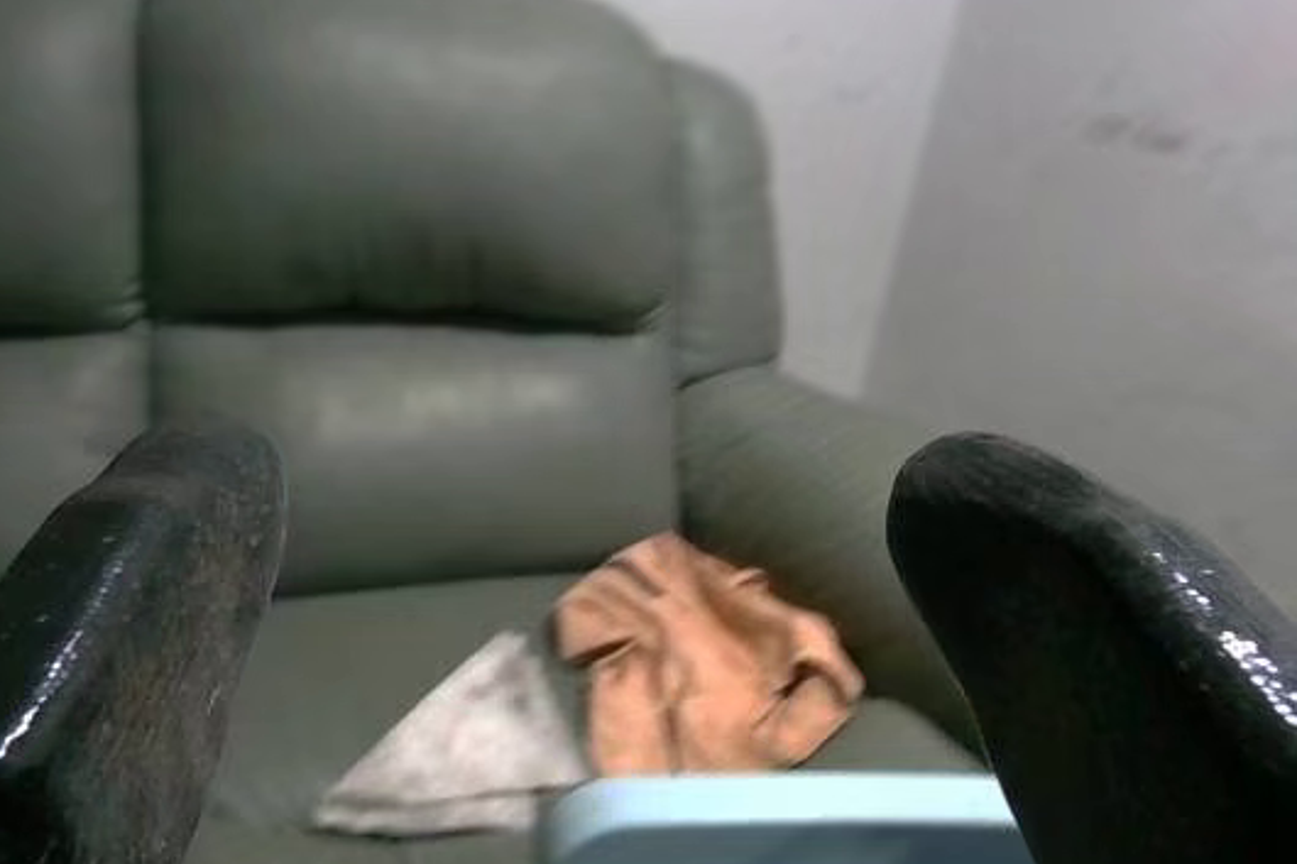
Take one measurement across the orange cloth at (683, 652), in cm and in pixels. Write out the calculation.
Real size ≈ 21.8 cm
Edge pixels: (564, 657), (841, 647)
Apparent size = √((841 − 564)² + (657 − 647)²) = 277 px
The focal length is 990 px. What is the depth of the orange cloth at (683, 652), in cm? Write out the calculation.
Depth = focal length × real size / apparent size = 990 × 21.8 / 277 = 77.9 cm
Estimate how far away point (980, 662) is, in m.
0.088
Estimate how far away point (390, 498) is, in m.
0.873
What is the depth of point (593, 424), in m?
0.953
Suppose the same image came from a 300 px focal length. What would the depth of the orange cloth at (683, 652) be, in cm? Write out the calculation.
Depth = focal length × real size / apparent size = 300 × 21.8 / 277 = 23.6 cm
